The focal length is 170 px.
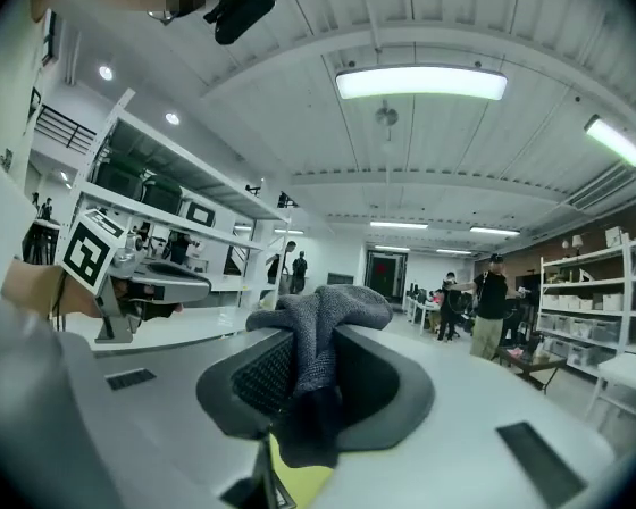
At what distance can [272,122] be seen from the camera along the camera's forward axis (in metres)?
1.710

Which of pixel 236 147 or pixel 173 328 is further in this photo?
pixel 236 147

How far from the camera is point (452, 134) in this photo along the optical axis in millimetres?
1347

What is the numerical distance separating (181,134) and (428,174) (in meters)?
5.032

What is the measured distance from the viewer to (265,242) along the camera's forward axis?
8.101ft

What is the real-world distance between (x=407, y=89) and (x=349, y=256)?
467.2cm

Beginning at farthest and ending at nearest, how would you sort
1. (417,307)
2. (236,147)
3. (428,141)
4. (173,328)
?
(417,307) → (236,147) → (428,141) → (173,328)

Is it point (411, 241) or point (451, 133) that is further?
point (411, 241)

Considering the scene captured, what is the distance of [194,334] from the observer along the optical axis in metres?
1.150

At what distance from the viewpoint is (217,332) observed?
133.0 cm

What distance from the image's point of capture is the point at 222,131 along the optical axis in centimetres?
163.0

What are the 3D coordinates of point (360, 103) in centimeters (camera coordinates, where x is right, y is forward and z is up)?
(42.7, 130.5, 147.9)

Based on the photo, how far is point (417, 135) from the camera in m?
1.538

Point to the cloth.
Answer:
[318,330]

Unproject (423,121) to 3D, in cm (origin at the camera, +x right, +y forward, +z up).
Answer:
(111.0, 131.5, 137.5)

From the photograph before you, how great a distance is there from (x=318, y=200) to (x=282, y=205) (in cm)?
157.4

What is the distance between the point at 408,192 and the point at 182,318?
3738 millimetres

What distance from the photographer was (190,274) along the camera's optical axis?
219 mm
